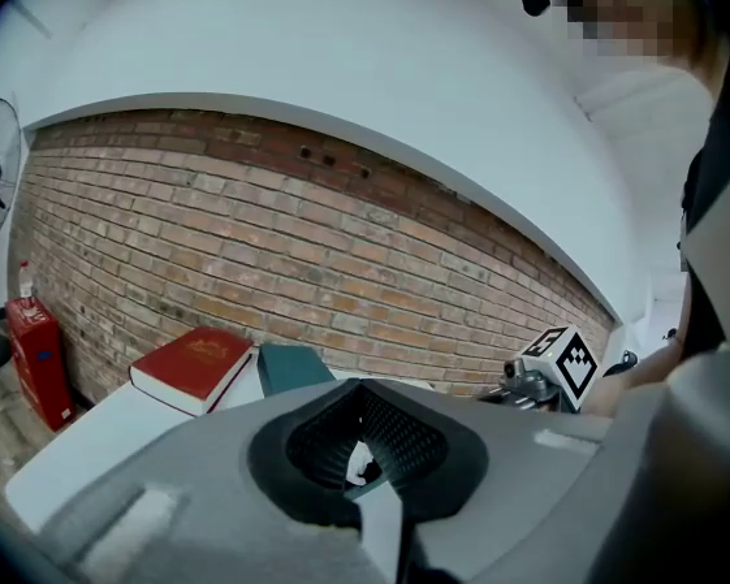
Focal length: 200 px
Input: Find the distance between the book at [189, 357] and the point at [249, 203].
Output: The distance of the book at [189, 357] from the point at [249, 203] is about 17.3 inches.
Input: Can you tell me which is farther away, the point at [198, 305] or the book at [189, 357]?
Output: Of the point at [198, 305] and the book at [189, 357], the one farther from the camera is the point at [198, 305].
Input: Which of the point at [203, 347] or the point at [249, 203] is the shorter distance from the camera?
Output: Comparing how far the point at [203, 347] and the point at [249, 203] are from the camera, the nearer is the point at [203, 347].
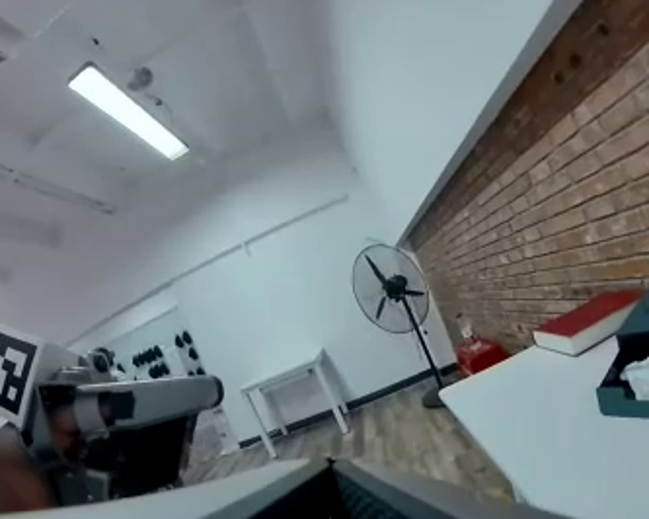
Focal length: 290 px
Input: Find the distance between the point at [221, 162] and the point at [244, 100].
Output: The distance of the point at [221, 162] from the point at [244, 100] is about 36.3 inches.
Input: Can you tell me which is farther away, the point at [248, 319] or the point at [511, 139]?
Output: Of the point at [248, 319] and the point at [511, 139], the one farther from the camera is the point at [248, 319].
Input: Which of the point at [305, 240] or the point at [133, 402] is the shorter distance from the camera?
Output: Comparing how far the point at [305, 240] and the point at [133, 402] are from the camera, the nearer is the point at [133, 402].
